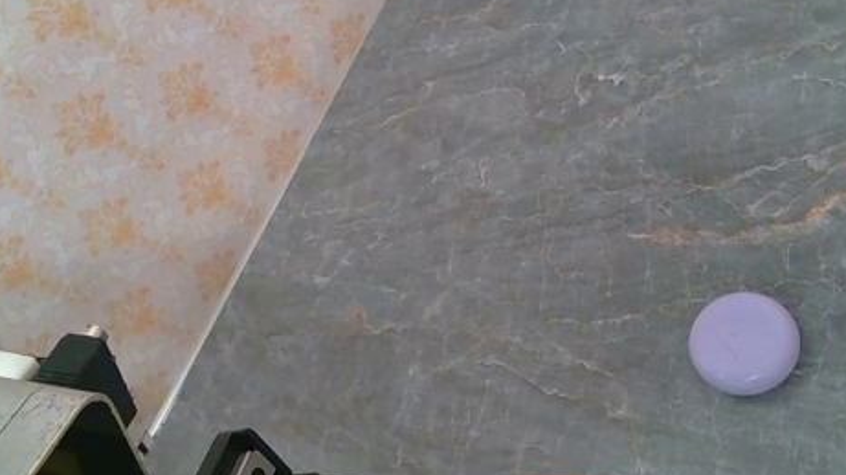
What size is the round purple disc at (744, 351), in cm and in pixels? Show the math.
Real size ≈ 4.8 cm
Edge pixels: (744, 292), (744, 395)
Size in pixels = 395 - 292 = 103 px
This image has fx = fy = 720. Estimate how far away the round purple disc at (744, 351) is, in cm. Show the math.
Depth = focal length * real size / size in pixels = 720 * 4.8 / 103 = 33.6 cm
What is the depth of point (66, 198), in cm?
62.9
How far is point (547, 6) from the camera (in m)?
0.53
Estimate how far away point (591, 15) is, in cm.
50.1
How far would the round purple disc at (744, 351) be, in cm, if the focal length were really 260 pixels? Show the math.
Depth = focal length * real size / size in pixels = 260 * 4.8 / 103 = 12.1 cm
